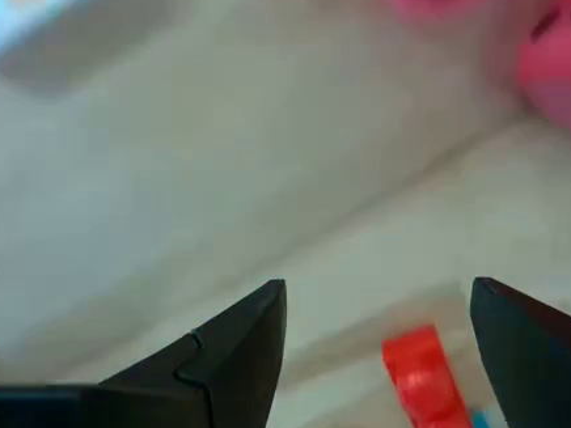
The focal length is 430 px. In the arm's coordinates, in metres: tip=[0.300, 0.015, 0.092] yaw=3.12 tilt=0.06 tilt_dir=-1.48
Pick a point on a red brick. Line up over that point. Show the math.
Red brick: pixel (424, 374)
Where the gripper would land: (365, 197)
Offset right in the image ≈ 0.029 m
Offset up in the image ≈ -0.081 m
Image right, in the arm's axes = (cos(yaw), sin(yaw)) = (cos(3.12), sin(3.12)) = (-1.000, 0.022)
Image up, in the arm's axes = (-sin(yaw), cos(yaw)) = (-0.022, -1.000)
Move = offset right × image right + offset up × image up = 0.029 × (-1.000, 0.022) + (-0.081) × (-0.022, -1.000) = (-0.027, 0.082) m
Target = tip + move = (0.300, 0.015) + (-0.027, 0.082) = (0.273, 0.097) m
Length of the move = √((-0.027)² + 0.082²) = 0.086 m
Lined up before the move (within 0.02 m)? 0.086 ≥ 0.02, so no
